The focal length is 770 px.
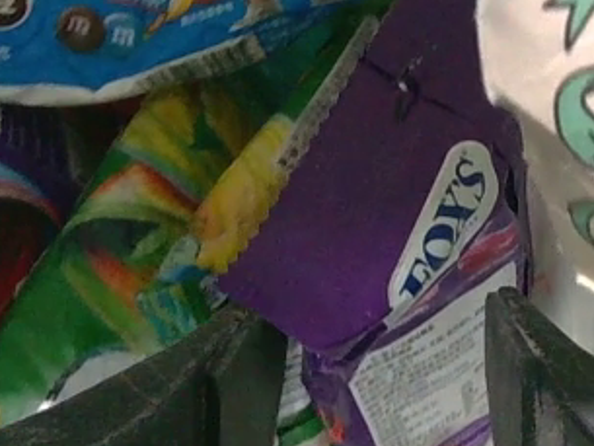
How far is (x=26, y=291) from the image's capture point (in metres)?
0.181

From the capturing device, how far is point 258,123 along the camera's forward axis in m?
0.232

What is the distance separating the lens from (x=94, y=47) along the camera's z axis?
0.204 meters

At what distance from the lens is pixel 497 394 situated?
127mm

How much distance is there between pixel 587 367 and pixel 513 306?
2.9 centimetres

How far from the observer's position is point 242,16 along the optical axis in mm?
195

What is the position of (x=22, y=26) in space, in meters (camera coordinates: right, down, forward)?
(-0.068, -0.049, 0.202)

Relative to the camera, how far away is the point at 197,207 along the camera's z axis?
0.207m

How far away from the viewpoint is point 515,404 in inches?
4.27

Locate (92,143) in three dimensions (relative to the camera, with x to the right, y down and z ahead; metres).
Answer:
(-0.059, -0.023, 0.234)

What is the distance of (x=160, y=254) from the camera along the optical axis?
0.637ft

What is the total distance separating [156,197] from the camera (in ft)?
0.660

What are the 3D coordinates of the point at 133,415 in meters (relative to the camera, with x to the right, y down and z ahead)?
(-0.017, 0.021, 0.086)
